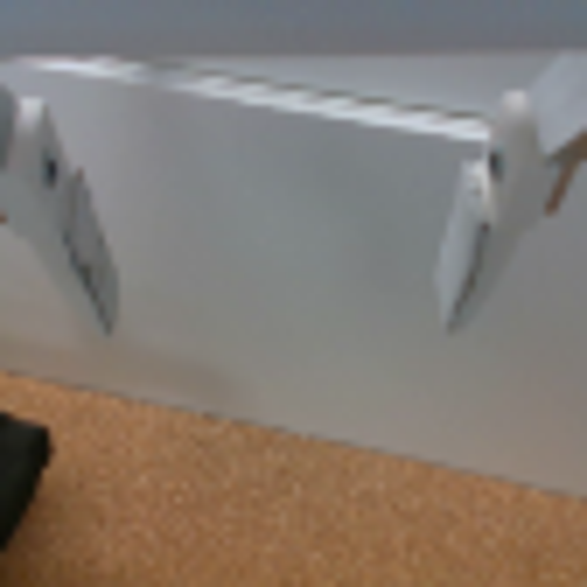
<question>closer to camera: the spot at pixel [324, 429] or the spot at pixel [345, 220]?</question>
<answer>the spot at pixel [345, 220]</answer>
